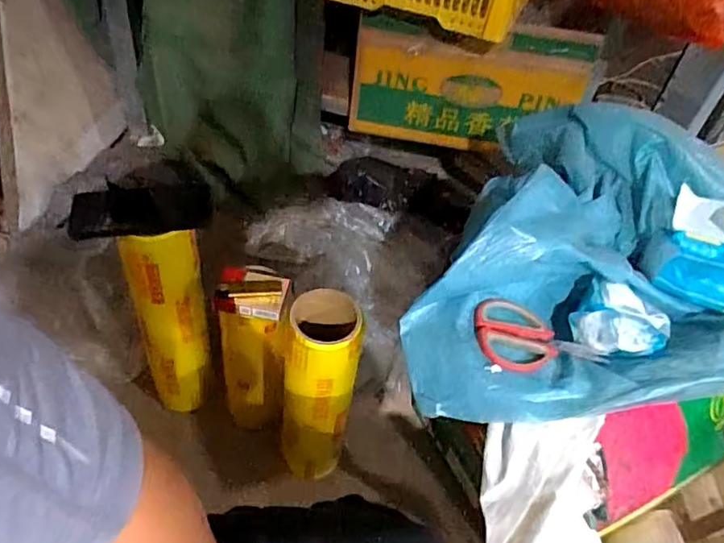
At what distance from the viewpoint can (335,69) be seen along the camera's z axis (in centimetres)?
118.6

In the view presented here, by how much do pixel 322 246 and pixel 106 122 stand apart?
57.4 cm

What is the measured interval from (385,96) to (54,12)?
74.8 centimetres

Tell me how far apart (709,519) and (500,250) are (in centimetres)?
66.5

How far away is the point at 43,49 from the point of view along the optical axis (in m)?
1.213

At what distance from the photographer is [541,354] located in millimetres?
605

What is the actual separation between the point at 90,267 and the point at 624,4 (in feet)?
3.183

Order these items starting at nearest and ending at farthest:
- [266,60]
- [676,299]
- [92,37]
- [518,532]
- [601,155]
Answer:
[518,532], [676,299], [601,155], [266,60], [92,37]

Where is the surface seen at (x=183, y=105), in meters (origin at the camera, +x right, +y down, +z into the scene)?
(-0.366, -0.340, 1.147)

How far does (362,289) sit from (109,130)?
692mm

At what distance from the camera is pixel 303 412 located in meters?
0.756

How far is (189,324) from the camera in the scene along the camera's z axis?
30.47 inches

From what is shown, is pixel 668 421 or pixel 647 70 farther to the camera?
pixel 647 70

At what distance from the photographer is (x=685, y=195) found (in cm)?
70.5

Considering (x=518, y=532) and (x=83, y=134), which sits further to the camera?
(x=83, y=134)

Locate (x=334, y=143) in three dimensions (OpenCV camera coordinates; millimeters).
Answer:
(-71, -329, 1455)

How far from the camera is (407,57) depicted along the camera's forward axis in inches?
39.79

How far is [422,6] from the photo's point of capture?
952mm

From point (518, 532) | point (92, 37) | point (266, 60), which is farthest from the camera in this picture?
point (92, 37)

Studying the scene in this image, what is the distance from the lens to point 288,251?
1147 millimetres

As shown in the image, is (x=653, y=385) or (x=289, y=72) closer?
(x=653, y=385)

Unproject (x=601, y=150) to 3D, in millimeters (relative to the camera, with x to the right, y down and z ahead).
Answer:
(325, -165, 787)

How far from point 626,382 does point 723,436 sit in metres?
0.227
